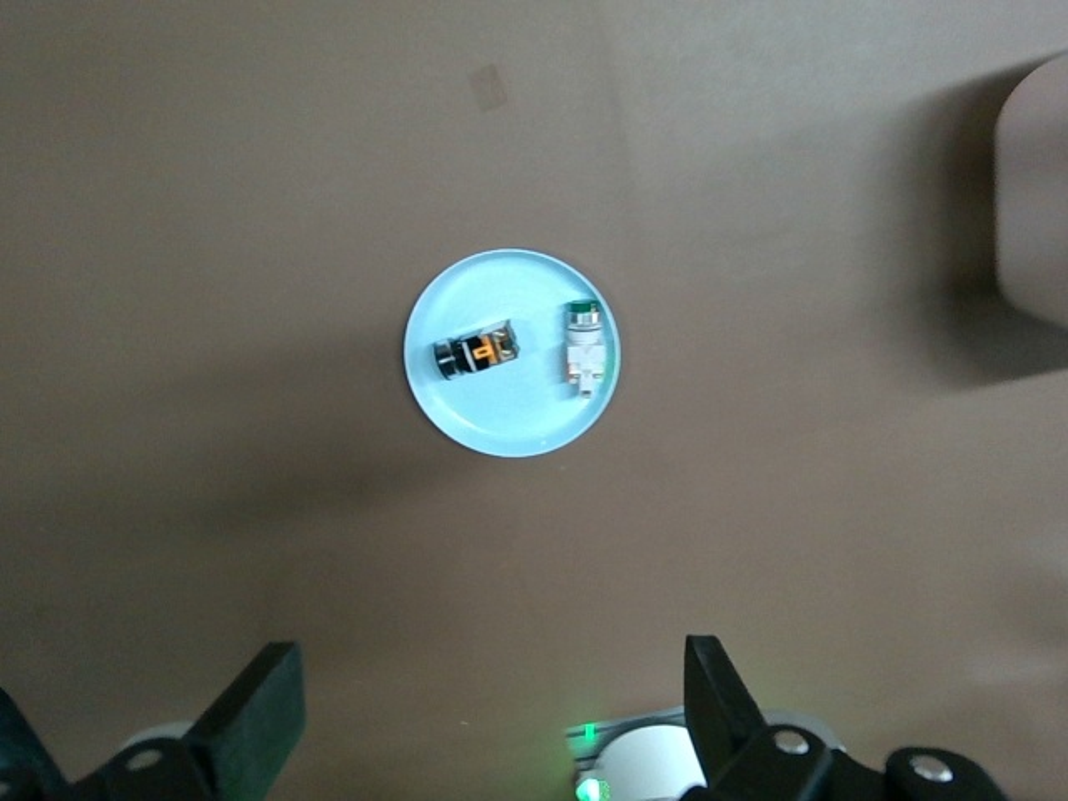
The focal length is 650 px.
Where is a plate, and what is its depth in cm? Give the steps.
Location: (501, 421)
Edge pixels: (454, 266), (570, 441)
Size in pixels = sqrt((570 - 454)^2 + (441 - 266)^2) = 210 px
Actual size ≈ 18.4 cm
Distance = focal length * actual size / size in pixels = 650 * 18.4 / 210 = 57.0 cm
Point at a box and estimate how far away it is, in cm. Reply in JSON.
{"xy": [1038, 184], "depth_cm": 44.8}
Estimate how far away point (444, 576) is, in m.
0.65
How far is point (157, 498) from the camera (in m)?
0.63
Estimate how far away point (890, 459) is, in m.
0.60
